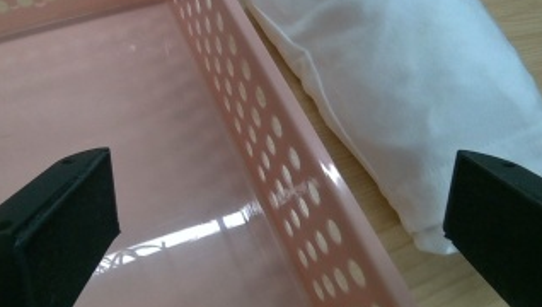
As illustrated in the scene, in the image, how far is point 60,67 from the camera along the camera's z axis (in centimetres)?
22.9

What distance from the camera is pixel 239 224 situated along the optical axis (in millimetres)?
200

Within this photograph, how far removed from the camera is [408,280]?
0.200 m

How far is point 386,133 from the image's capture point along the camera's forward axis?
0.172 metres

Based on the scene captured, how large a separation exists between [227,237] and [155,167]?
0.057 m

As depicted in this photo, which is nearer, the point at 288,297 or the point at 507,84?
the point at 507,84

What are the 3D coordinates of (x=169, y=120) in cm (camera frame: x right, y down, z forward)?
(-6.2, -2.0, 22.2)

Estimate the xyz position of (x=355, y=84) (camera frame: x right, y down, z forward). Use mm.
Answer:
(41, -34, 184)

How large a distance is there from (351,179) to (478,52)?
3.69 inches

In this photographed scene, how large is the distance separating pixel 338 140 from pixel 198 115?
87mm

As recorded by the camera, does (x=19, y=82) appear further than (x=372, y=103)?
Yes

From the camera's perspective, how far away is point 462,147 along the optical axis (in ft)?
0.511

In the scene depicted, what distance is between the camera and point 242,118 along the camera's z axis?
0.187 m

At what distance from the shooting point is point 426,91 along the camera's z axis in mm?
160

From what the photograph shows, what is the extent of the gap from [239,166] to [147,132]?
5.9cm

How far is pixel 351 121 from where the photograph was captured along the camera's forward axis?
0.188m

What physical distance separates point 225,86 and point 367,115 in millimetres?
74

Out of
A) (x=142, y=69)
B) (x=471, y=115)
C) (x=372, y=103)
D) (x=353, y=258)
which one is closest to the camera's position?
(x=353, y=258)

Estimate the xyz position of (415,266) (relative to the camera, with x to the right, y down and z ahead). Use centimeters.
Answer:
(7.6, 6.0, 20.3)

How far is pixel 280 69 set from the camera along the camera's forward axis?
247mm

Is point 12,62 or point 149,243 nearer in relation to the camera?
point 149,243

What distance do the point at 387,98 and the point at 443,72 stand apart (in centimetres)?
2.5

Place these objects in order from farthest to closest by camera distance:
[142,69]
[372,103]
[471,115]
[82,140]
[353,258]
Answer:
[142,69], [82,140], [372,103], [471,115], [353,258]
